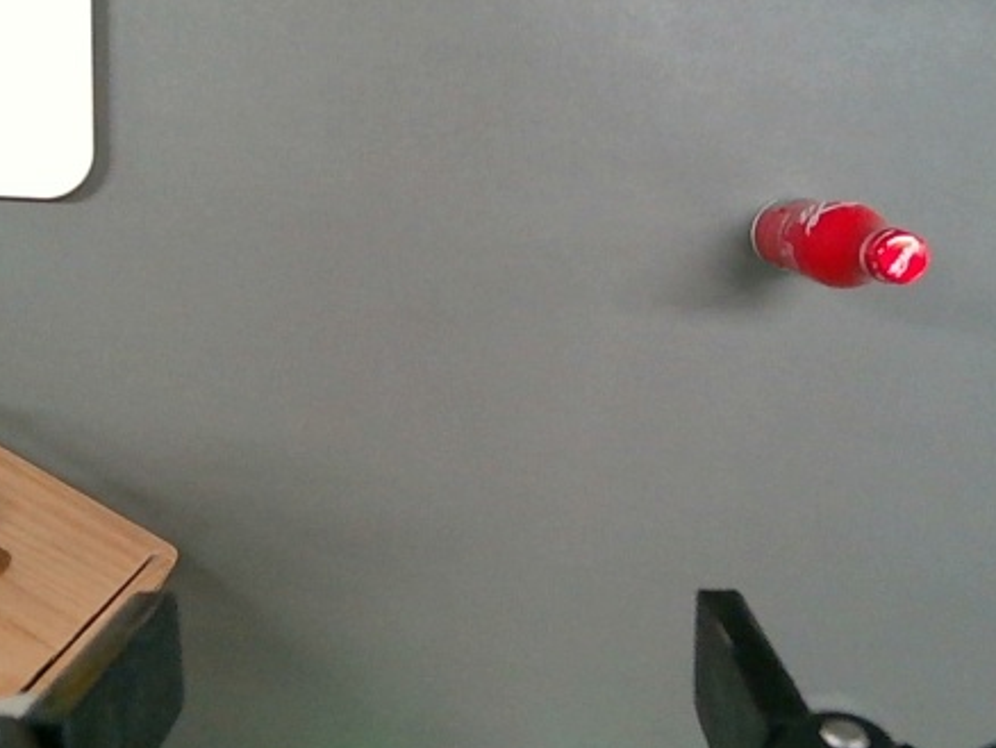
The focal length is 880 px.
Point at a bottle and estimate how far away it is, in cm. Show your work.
Pixel: (844, 246)
Opposite edges: (838, 285), (842, 203)
Size in pixels = √((842 - 838)² + (285 - 203)²) = 82 px
True size ≈ 4.8 cm
Depth = focal length · true size / size in pixels = 880 · 4.8 / 82 = 51.5 cm
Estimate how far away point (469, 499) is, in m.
0.64
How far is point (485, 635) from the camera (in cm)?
65.4
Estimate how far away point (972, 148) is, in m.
0.61
